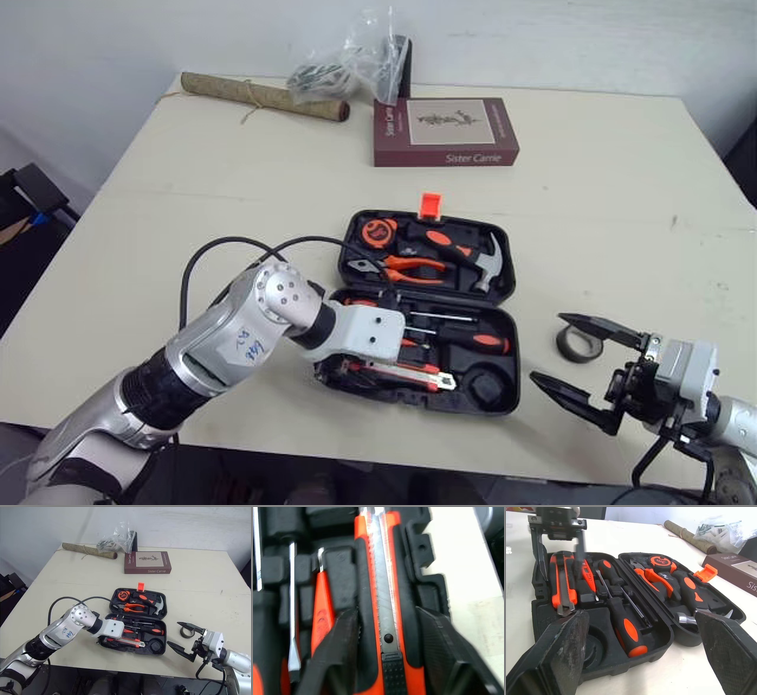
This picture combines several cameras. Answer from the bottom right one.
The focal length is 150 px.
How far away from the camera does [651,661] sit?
0.574 ft

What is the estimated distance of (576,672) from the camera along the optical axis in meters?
0.072

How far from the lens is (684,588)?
0.278 metres

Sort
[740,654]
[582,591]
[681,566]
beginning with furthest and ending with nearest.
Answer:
1. [681,566]
2. [582,591]
3. [740,654]

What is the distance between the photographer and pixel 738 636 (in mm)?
63

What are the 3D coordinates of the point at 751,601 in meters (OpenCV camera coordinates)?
(0.292, 0.003, 0.371)

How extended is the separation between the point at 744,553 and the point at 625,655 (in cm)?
57.7

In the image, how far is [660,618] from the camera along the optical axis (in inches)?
7.95

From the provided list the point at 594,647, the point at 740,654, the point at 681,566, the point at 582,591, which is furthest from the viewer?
the point at 681,566

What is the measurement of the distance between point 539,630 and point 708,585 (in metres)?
0.296

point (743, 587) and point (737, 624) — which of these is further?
point (743, 587)

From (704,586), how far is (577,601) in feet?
0.786

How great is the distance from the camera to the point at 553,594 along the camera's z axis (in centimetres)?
20.0

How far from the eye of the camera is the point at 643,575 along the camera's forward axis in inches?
11.62

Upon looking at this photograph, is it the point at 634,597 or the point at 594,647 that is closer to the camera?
the point at 594,647

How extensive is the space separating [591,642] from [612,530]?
21.69 inches

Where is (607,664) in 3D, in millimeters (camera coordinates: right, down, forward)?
(-23, 61, 144)

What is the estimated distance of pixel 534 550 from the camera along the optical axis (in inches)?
8.55

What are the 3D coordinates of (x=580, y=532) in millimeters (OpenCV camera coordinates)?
(-81, -108, 244)

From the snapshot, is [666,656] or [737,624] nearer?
[737,624]

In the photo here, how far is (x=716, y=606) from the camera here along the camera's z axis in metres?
0.262

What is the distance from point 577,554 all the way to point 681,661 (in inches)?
8.20

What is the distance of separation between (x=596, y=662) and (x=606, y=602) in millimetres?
95
